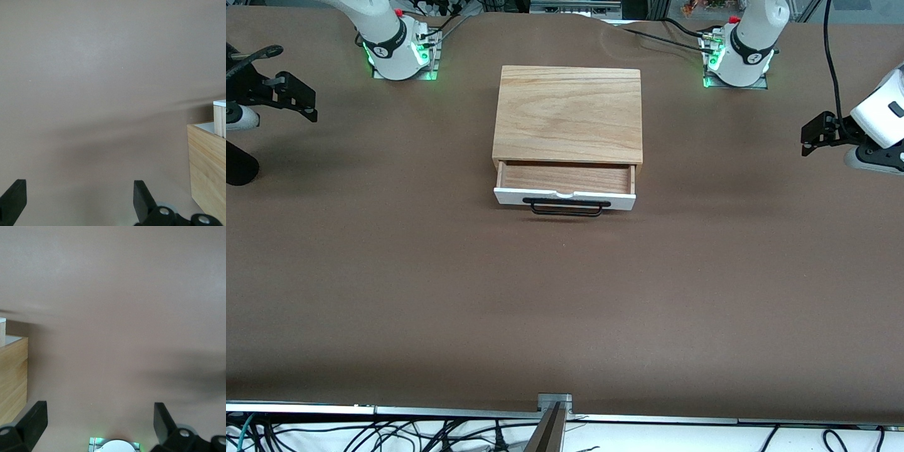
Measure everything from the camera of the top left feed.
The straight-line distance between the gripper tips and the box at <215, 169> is 0.435 m.
